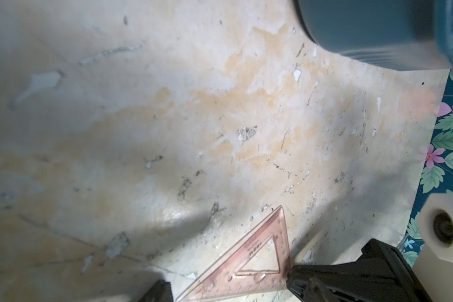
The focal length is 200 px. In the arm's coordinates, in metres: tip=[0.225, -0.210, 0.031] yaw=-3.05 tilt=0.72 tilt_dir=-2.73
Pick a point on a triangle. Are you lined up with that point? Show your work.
Triangle: at (230, 279)
Where the gripper would land if lowered vertically: (215, 261)
Error right in the image ≈ 0.010 m
Error up in the image ≈ -0.018 m
Image right, in the arm's axes = (cos(yaw), sin(yaw)) = (cos(-3.05), sin(-3.05)) = (-0.996, -0.091)
Image up, in the arm's axes = (-sin(yaw), cos(yaw)) = (0.091, -0.996)
Move = error right × image right + error up × image up = 0.010 × (-0.996, -0.091) + (-0.018) × (0.091, -0.996) = (-0.012, 0.017) m
Target = tip + move = (0.225, -0.210) + (-0.012, 0.017) = (0.213, -0.193) m
Length of the move = √((-0.012)² + 0.017²) = 0.021 m
Lined up (within 0.02 m)? 0.021 ≥ 0.02, so no
